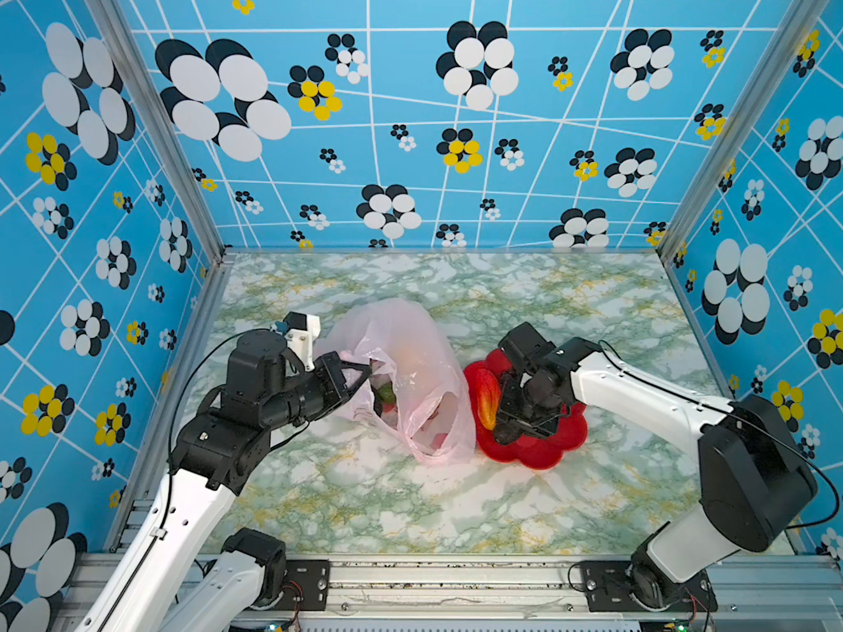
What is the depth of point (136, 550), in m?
0.43
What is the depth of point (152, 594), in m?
0.42
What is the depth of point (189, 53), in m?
0.89
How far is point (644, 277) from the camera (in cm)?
116.7
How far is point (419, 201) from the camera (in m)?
1.17
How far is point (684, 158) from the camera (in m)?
1.05
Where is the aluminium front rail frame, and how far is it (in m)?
(378, 606), 0.740 m
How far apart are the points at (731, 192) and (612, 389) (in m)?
0.72
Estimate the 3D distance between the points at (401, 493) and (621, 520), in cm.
38.6
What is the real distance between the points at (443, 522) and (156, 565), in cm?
50.7
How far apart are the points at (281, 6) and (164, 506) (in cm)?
80.0
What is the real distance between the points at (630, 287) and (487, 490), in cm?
61.7
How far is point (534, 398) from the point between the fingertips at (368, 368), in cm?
26.1
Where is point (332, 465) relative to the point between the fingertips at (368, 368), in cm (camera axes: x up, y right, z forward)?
-21.0, -8.3, 17.1
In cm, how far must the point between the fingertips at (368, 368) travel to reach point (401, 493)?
28.9
